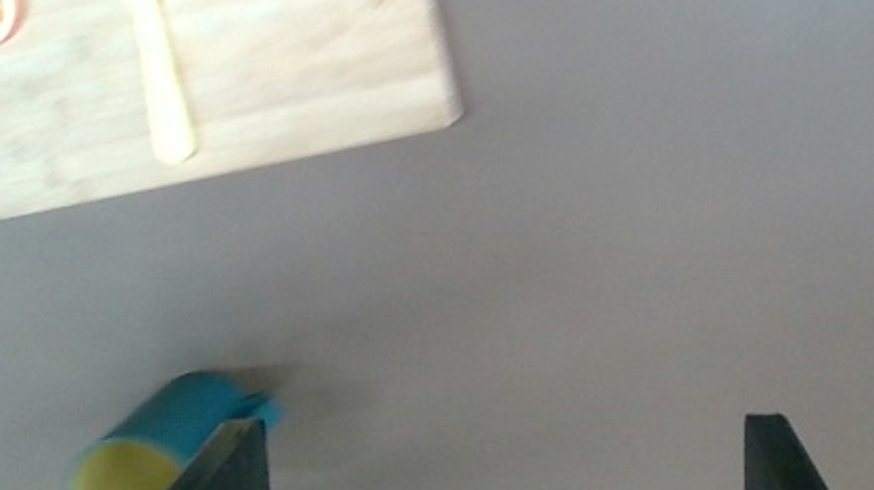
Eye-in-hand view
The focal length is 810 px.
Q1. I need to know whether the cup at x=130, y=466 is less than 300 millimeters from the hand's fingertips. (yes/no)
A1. no

